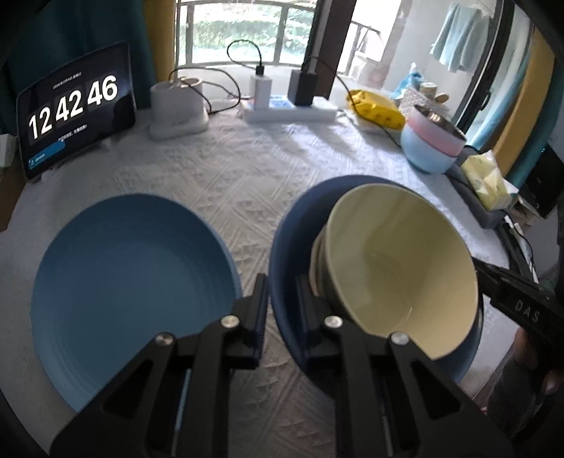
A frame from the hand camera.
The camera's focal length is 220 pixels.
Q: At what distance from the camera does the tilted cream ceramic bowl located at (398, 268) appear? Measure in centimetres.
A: Looks like 16.2 centimetres.
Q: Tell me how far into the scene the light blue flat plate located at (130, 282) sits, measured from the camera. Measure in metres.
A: Approximately 0.150 metres.
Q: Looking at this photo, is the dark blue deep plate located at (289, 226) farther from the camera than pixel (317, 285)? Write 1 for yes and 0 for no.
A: 1
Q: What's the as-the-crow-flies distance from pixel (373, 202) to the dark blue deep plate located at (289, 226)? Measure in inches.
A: I'd say 2.7 inches.
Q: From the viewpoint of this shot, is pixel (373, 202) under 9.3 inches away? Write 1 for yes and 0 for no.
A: 1
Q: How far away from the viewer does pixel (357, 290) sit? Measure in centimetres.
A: 14.9 centimetres or so.
